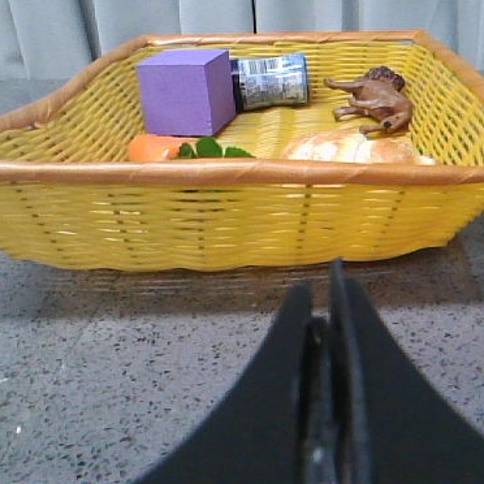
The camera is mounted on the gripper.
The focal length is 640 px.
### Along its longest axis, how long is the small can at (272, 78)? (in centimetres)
around 6.7 centimetres

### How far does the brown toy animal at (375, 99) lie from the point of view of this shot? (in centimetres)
About 52.9 centimetres from the camera.

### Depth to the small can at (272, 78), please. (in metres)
Somewhere near 0.576 metres.

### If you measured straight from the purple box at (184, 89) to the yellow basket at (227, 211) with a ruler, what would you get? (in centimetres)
Looks like 25.4 centimetres.

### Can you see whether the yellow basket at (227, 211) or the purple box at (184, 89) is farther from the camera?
Probably the purple box.

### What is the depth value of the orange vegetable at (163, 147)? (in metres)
I'd estimate 0.376 metres.

